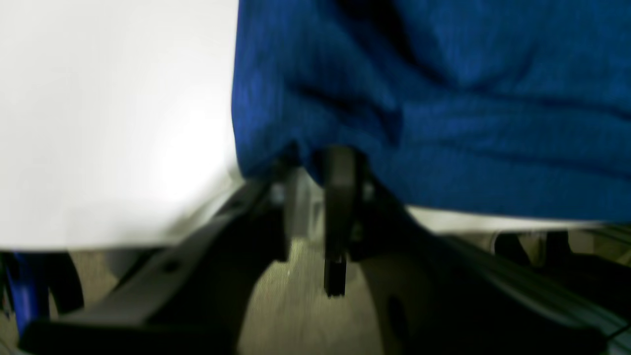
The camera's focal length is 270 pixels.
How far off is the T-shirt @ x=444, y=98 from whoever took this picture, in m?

0.125 m

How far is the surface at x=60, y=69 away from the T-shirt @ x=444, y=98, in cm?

16.1 cm

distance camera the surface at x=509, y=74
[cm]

12.9 cm

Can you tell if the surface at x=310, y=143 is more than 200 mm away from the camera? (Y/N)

N

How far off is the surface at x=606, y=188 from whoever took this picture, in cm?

15.8 cm

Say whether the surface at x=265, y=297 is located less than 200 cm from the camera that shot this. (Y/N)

Y

